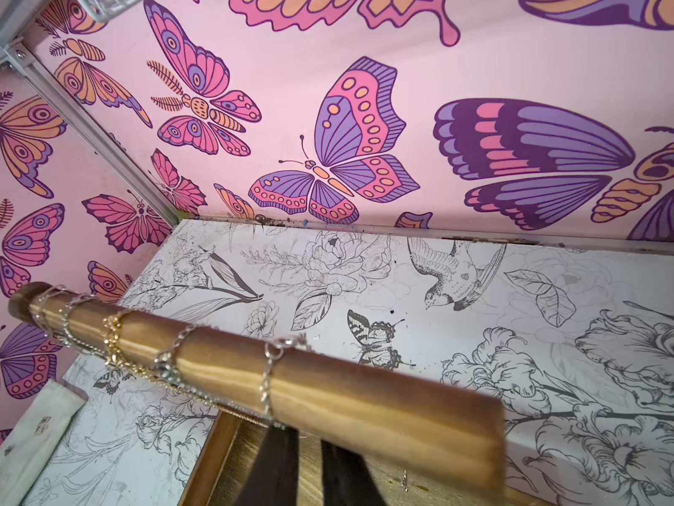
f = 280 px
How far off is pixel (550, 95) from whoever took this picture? ~26.2 cm
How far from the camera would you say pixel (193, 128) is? ~44.1 cm
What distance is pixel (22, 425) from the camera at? ~41.6 cm
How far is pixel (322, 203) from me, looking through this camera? ~46.7 cm
